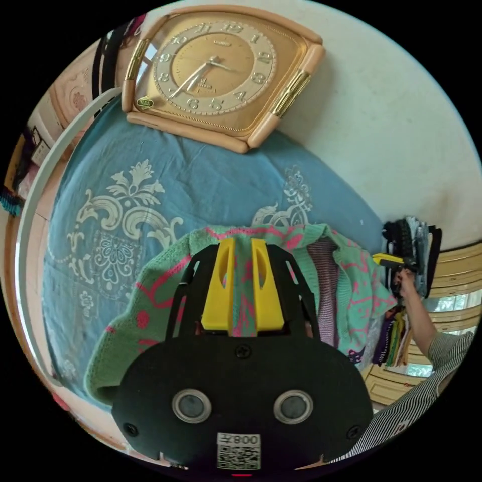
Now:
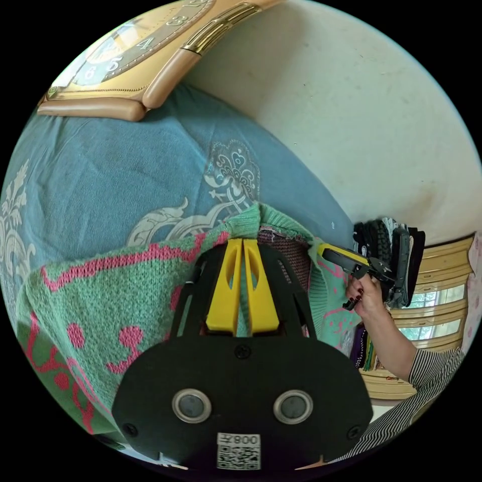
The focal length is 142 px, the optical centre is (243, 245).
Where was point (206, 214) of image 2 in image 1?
[286, 210]
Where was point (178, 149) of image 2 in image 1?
[269, 173]
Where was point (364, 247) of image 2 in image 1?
[391, 243]
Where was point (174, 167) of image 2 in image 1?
[269, 184]
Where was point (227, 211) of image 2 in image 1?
[295, 209]
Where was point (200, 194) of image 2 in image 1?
[282, 199]
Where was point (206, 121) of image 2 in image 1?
[278, 153]
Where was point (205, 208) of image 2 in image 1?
[285, 207]
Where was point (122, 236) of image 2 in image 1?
[249, 218]
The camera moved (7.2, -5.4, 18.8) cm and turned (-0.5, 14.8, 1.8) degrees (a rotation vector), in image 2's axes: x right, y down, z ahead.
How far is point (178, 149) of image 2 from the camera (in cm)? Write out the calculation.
Match in image 1: (269, 173)
Lens distortion: too large to triangulate
Depth ≈ 17.9 cm
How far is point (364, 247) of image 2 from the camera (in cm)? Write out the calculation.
Match in image 1: (391, 243)
Lens distortion: too large to triangulate
Depth ≈ 63.8 cm
